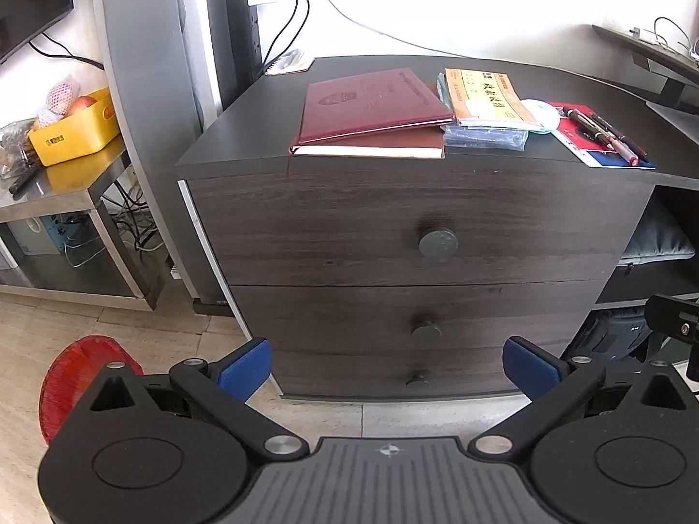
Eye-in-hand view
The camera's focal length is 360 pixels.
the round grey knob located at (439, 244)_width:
43 millimetres
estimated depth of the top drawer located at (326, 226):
396 millimetres
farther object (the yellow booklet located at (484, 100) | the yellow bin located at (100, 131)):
The yellow bin
